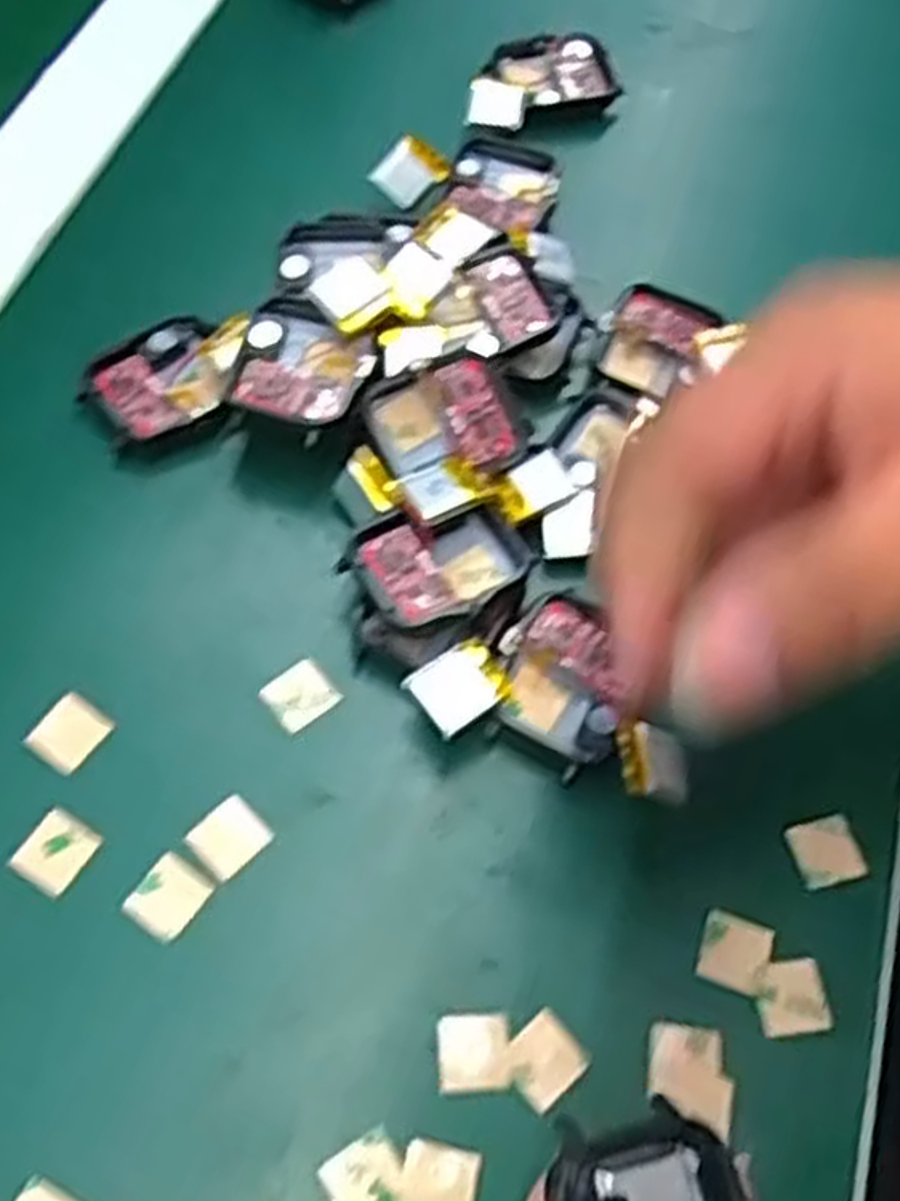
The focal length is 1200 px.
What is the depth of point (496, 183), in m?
0.407
